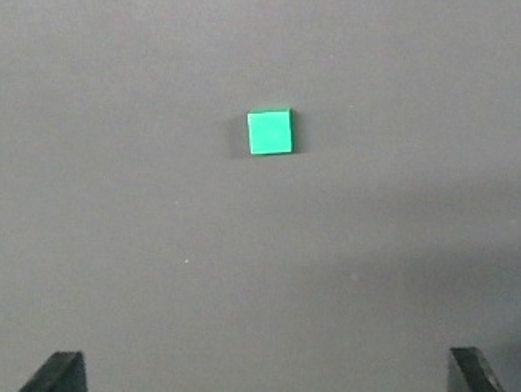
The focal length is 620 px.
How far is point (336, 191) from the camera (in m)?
0.576
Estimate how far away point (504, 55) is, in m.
0.549
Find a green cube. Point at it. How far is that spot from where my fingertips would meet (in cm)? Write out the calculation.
Where the fingertips would meet: pixel (269, 391), depth ≈ 16.4 cm
Green cube: pixel (269, 127), depth ≈ 53.1 cm
Forward = object depth − fingertip depth = 53.1 − 16.4 = 36.7 cm
Right of the fingertips ≈ -2.3 cm
Down from the fingertips ≈ -8.8 cm
Total distance = √(forward² + right² + down²) = √(36.7² + (-2.3)² + (-8.8)²) = 37.8 cm
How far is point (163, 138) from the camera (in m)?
0.568
